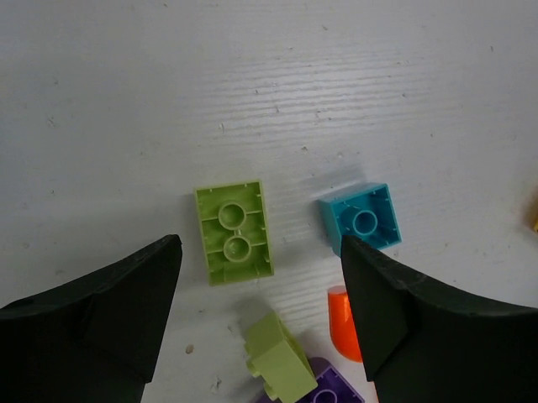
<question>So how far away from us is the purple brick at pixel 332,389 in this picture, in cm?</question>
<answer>17.2cm</answer>
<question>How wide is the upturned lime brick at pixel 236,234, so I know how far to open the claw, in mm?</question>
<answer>31mm</answer>
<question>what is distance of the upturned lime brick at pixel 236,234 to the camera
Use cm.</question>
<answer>15.5cm</answer>
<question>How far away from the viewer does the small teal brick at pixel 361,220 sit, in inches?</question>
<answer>6.7in</answer>
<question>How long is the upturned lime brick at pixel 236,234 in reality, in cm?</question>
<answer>4.6cm</answer>
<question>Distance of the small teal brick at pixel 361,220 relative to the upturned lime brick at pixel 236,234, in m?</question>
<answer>0.065m</answer>
